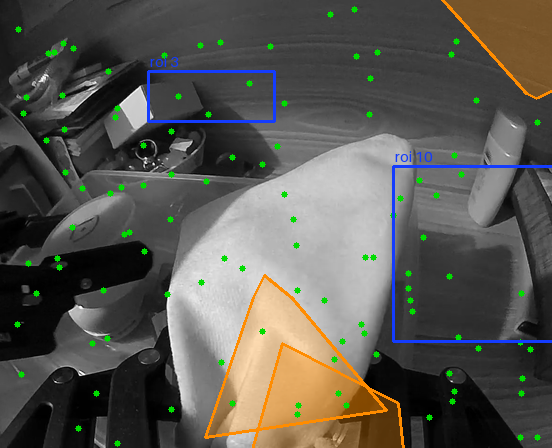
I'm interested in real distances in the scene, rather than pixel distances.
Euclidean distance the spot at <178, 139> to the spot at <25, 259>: 16.7 cm
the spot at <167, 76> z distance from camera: 25.5 cm
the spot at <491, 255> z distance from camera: 19.1 cm
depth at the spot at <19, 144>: 21.4 cm
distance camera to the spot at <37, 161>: 22.5 cm
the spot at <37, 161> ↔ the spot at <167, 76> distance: 16.5 cm
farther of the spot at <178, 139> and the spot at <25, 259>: the spot at <178, 139>
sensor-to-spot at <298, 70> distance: 22.2 cm
